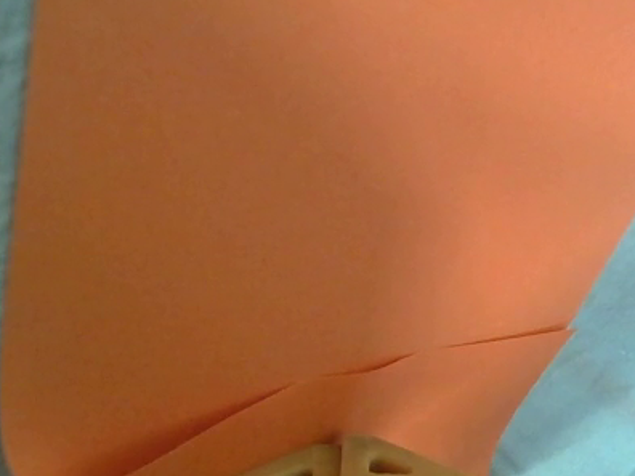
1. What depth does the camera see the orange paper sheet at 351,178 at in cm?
The camera is 6.5 cm from the orange paper sheet at 351,178.
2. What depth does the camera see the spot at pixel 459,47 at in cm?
The camera is 6.4 cm from the spot at pixel 459,47.
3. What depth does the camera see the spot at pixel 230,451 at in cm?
The camera is 7.6 cm from the spot at pixel 230,451.
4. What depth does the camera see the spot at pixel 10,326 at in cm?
The camera is 5.0 cm from the spot at pixel 10,326.
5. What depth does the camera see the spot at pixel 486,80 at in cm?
The camera is 6.9 cm from the spot at pixel 486,80.
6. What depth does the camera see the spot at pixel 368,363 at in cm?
The camera is 8.5 cm from the spot at pixel 368,363.
